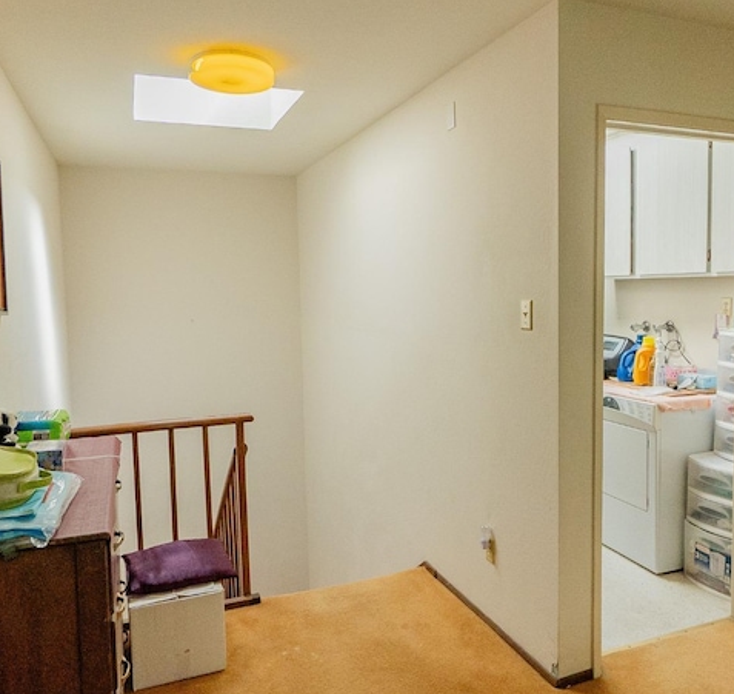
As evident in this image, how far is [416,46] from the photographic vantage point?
241cm

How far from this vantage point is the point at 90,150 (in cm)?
404

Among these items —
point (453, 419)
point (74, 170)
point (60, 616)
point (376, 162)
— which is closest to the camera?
point (60, 616)

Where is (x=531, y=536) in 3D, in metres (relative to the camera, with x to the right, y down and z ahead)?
(0.59, 0.68, 2.28)

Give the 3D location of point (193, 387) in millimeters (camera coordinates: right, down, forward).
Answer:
(-1312, 304, 4859)

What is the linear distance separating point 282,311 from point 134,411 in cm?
133

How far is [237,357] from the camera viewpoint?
497 cm

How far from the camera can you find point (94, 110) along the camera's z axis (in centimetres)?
319

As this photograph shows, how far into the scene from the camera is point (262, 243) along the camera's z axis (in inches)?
196

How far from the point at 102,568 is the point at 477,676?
1427 mm

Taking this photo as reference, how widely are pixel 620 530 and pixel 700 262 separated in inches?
60.6

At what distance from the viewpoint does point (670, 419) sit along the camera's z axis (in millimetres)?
3206

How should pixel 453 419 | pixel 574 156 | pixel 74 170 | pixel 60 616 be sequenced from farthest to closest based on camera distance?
1. pixel 74 170
2. pixel 453 419
3. pixel 574 156
4. pixel 60 616

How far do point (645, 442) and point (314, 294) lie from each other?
98.7 inches

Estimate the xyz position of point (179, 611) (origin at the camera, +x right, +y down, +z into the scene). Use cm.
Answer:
(-67, 95, 230)

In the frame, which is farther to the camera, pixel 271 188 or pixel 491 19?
pixel 271 188

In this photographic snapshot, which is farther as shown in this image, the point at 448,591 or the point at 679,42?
the point at 448,591

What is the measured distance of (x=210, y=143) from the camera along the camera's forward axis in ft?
12.9

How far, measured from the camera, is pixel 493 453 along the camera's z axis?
2.50 metres

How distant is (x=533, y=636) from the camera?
2.29 metres

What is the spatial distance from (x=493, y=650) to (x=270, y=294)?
329cm

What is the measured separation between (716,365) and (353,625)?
250 centimetres

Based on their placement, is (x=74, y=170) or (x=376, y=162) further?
(x=74, y=170)
